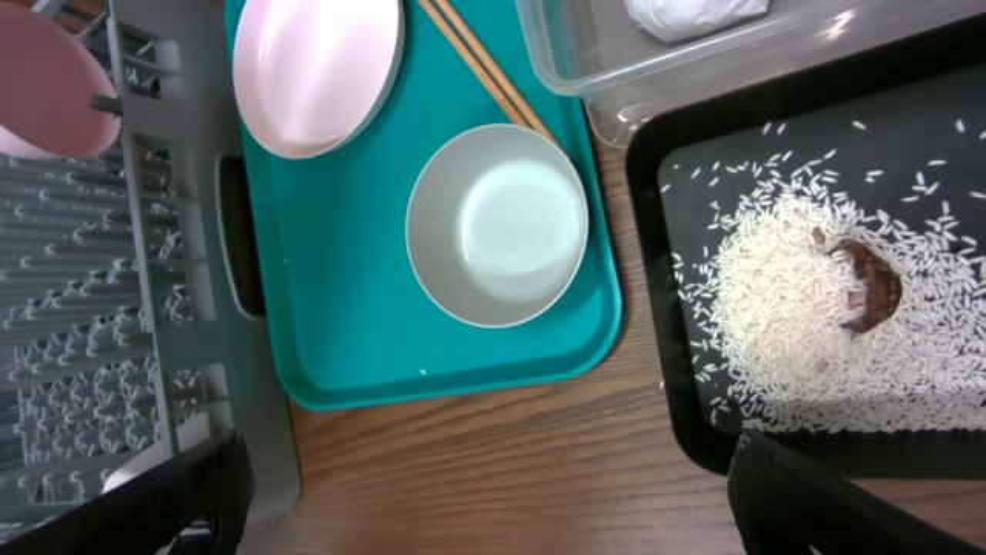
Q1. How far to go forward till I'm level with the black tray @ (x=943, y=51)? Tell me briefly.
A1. That'd be 17.1 centimeters.

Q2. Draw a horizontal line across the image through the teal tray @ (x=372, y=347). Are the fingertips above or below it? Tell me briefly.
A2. The fingertips appear below the teal tray @ (x=372, y=347) in the image.

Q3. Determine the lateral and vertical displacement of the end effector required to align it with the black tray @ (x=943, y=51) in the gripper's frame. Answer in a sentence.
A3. 20.0 centimeters to the right and 7.0 centimeters up should do it.

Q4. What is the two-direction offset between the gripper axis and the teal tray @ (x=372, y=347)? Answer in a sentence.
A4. Move the gripper 9.5 centimeters to the left and 14.8 centimeters down.

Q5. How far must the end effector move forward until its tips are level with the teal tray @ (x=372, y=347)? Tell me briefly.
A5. Something like 26.9 centimeters.

